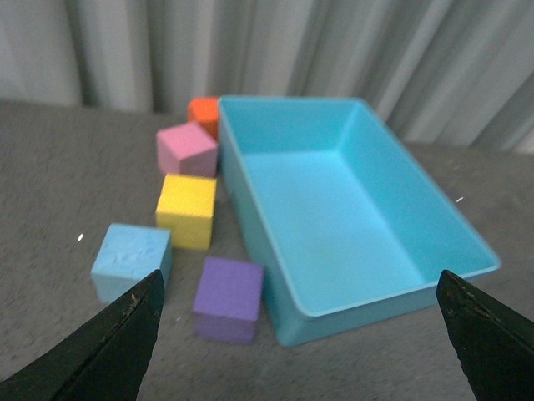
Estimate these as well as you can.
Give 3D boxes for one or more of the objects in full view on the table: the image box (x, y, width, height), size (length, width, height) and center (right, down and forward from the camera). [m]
- purple cube: [193, 257, 71, 87]; [0.058, 0.058, 0.064]; [-0.039, 0.102, 0.323] m

